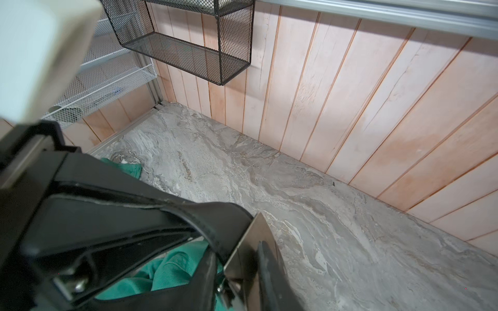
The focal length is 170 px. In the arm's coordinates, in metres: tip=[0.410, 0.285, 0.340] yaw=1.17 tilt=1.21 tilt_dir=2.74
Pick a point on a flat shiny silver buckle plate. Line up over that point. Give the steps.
Flat shiny silver buckle plate: pixel (249, 249)
Going straight down, the gripper lands at: (240, 252)
Gap right in the image ~ 0.005 m
Gap up in the image ~ 0.000 m
Image right, in the arm's axes = (cos(yaw), sin(yaw)) = (cos(1.17), sin(1.17)) = (0.390, 0.921)
Image up, in the arm's axes = (-sin(yaw), cos(yaw)) = (-0.921, 0.390)
Move = gap right * image right + gap up * image up = 0.005 * (0.390, 0.921) + 0.000 * (-0.921, 0.390) = (0.002, 0.005) m
Goal = tip + move = (0.410, 0.285) + (0.002, 0.005) = (0.412, 0.290) m
Length of the move = sqrt(0.002**2 + 0.005**2) = 0.005 m
Lined up to begin with (within 0.02 m)? 0.005 < 0.02, so yes
